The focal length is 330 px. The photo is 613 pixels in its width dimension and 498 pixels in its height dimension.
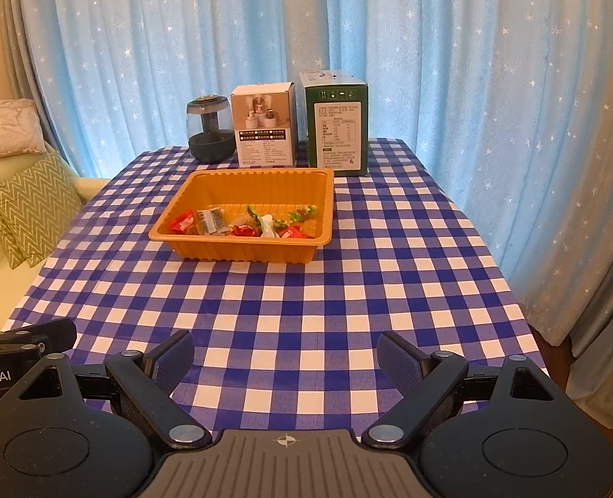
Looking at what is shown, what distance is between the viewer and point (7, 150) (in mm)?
995

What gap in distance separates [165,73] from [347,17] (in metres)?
0.651

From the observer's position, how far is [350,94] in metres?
0.627

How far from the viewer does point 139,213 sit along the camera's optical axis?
0.648 meters

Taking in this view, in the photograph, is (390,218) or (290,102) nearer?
(390,218)

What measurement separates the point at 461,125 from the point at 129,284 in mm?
943

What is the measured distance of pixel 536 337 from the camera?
1212mm

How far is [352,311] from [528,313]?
49.04 inches

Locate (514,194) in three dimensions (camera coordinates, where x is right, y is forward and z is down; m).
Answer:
(0.664, 0.928, -0.173)

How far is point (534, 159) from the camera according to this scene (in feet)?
2.800

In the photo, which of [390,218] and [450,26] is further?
[450,26]

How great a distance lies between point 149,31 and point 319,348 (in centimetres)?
117.1

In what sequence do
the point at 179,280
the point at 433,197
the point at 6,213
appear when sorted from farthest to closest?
the point at 6,213
the point at 433,197
the point at 179,280

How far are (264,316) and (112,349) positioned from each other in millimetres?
213

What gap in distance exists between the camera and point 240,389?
348 mm

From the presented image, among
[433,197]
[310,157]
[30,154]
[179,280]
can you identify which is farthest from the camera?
[30,154]

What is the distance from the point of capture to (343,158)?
70.9 cm

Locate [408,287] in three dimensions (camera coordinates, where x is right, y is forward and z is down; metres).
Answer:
(0.145, 0.466, 0.054)

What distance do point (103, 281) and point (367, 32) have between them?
34.35 inches

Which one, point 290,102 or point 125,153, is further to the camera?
point 125,153

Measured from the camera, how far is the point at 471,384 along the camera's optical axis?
0.081 m

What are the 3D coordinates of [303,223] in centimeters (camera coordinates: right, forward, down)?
(-0.5, 59.4, -4.4)

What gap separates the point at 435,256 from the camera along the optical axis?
20.27 inches
